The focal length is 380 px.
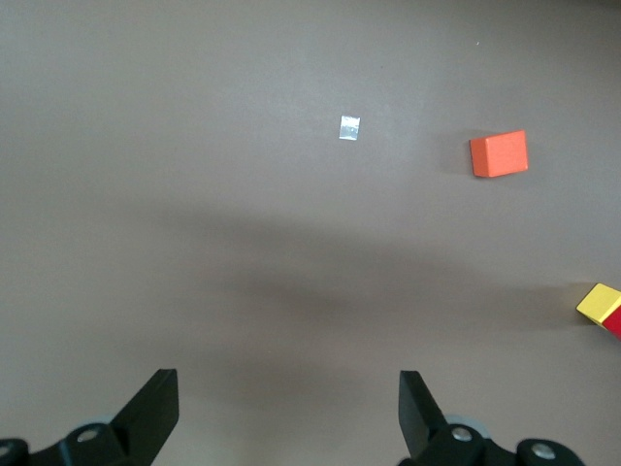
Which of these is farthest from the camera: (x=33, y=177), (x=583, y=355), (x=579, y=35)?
(x=583, y=355)

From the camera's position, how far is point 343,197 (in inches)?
20.51

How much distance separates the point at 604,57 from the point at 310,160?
406 millimetres

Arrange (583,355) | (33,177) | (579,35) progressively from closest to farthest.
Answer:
(579,35) < (33,177) < (583,355)

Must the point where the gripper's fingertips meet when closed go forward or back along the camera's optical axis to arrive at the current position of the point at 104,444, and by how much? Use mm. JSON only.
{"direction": "back", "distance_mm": 65}

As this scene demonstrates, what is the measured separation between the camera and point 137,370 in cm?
57.1

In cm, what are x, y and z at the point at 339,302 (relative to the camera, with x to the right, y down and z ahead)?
(3.7, 9.5, 55.0)

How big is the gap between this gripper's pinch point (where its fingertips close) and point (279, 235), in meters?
0.37

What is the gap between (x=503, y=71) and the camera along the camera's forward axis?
490 mm

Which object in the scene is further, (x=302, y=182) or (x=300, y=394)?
(x=300, y=394)

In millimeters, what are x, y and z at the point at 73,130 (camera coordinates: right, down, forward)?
(-325, -144, 504)

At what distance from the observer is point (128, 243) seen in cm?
53.3

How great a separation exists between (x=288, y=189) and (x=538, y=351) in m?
0.45

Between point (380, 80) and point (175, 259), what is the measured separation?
1.232ft

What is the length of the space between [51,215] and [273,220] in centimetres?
31.3

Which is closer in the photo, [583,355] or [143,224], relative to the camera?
[143,224]

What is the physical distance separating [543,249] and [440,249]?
15.0cm

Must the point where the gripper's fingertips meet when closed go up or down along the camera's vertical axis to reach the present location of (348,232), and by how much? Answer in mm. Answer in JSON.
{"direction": "up", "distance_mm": 69}

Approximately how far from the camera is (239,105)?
1.633 ft

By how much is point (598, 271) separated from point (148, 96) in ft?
2.22

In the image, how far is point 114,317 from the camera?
21.85 inches

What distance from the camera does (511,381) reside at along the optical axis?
0.57 m

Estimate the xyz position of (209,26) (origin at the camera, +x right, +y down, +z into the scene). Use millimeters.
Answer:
(-134, -270, 479)

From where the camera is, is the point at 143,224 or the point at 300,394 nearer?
the point at 143,224

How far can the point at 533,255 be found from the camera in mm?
537

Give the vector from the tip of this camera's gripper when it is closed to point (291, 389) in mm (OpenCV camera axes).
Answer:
(-23, 172, 413)

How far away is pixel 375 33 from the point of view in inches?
18.94
